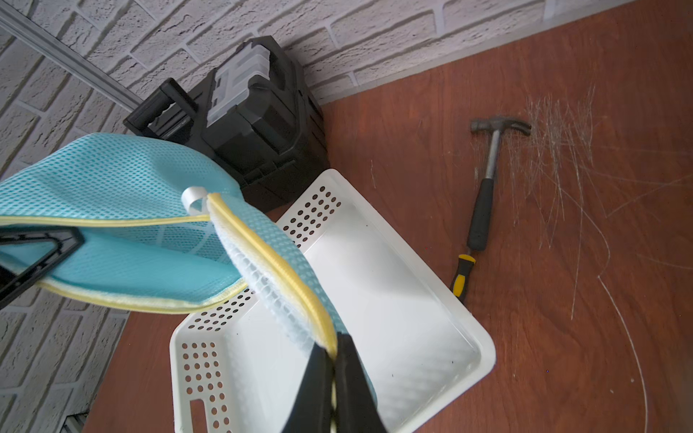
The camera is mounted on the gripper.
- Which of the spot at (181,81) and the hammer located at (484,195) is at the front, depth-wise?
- the hammer located at (484,195)
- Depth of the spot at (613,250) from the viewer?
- about 220 mm
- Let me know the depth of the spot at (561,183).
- about 258 mm
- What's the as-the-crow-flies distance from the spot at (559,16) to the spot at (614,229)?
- about 291 mm
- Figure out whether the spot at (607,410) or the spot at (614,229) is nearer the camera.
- the spot at (607,410)
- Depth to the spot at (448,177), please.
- about 322 mm
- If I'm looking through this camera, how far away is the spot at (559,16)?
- about 334 mm
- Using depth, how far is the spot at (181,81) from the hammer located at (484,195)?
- about 690 mm
